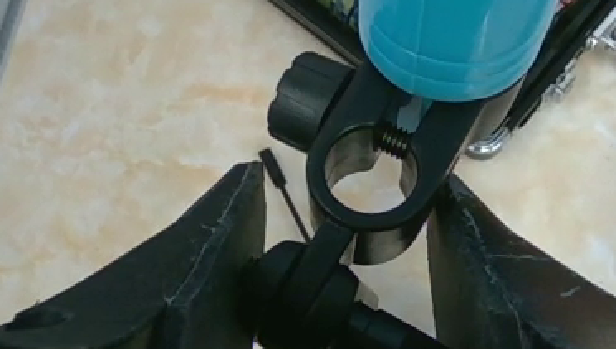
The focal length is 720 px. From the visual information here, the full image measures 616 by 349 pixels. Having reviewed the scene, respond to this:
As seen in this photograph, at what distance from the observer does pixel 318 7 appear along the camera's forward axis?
1.319 feet

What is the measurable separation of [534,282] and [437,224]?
43mm

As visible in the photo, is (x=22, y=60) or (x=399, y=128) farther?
(x=22, y=60)

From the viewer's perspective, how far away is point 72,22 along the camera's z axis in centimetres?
45.8

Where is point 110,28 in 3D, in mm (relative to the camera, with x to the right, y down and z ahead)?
(-125, -93, 453)

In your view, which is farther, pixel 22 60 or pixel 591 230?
pixel 22 60

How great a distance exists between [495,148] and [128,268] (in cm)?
31.3

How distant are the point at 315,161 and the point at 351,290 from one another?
0.024 meters

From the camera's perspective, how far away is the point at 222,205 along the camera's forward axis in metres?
0.121

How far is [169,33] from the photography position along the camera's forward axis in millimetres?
447

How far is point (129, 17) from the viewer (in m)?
0.453

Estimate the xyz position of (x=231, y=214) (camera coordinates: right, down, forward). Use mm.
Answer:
(-12, 6, 116)

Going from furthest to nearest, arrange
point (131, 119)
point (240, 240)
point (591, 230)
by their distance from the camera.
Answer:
1. point (131, 119)
2. point (591, 230)
3. point (240, 240)

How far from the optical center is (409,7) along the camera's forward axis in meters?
0.110

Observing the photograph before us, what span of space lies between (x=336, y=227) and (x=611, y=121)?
0.319 m

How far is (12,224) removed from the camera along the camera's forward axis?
0.429 meters

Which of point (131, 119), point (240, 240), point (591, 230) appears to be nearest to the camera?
point (240, 240)

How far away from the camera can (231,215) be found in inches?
4.52

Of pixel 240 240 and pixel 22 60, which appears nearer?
pixel 240 240

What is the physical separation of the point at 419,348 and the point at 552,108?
0.317 metres

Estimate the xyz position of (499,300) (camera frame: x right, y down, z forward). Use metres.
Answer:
(0.022, 0.014, 0.083)

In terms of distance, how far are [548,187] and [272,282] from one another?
30.2 centimetres

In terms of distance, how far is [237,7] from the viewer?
1.458 feet
